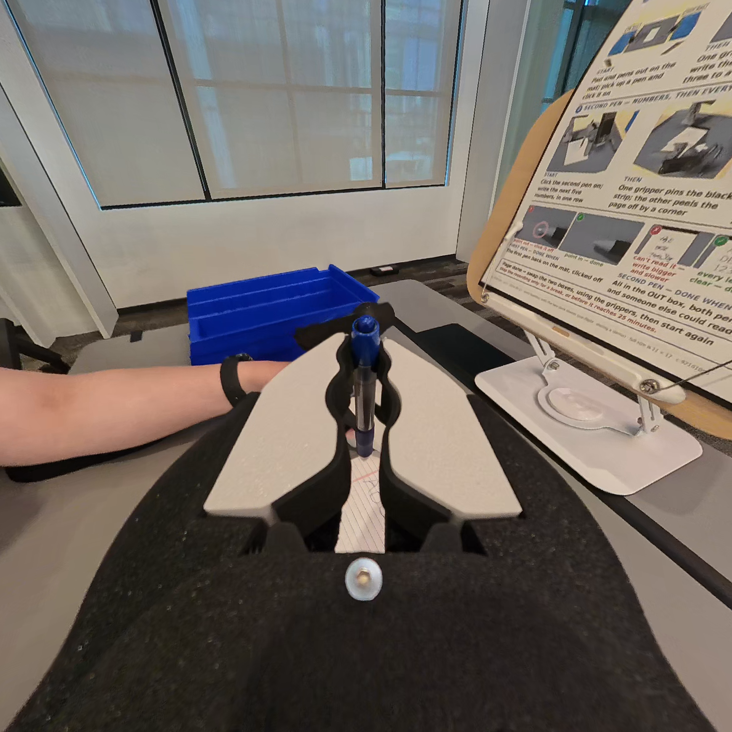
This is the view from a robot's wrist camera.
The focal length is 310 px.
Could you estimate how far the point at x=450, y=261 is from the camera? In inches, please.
138.9
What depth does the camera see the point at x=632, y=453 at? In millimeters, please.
348
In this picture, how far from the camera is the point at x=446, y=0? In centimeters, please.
243.0
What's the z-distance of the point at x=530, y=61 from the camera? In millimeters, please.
2584
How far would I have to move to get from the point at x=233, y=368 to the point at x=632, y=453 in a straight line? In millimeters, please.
468
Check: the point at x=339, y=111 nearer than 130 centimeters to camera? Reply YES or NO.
NO
